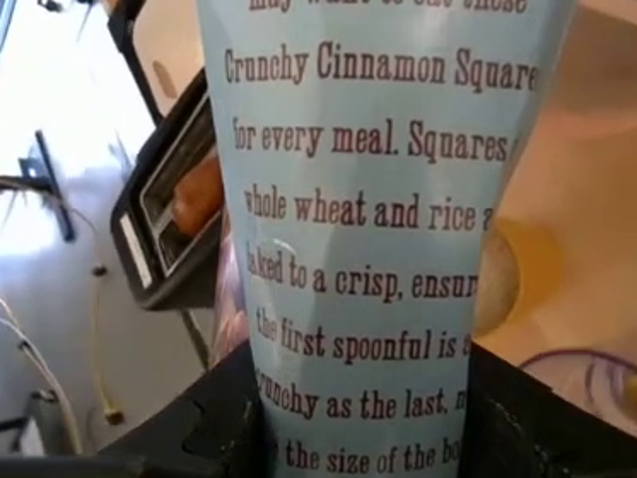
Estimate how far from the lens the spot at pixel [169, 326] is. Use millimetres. It's roughly 2235 mm from the lens.
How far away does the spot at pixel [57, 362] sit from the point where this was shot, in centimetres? 294.8 cm, roughly.
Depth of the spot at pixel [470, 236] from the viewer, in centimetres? Around 6.8 cm.
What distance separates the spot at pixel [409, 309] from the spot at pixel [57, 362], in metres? Estimated: 3.293 m.
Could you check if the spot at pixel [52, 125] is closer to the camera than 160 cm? nope
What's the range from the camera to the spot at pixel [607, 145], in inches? The camera is 14.4 in from the spot at pixel [607, 145].
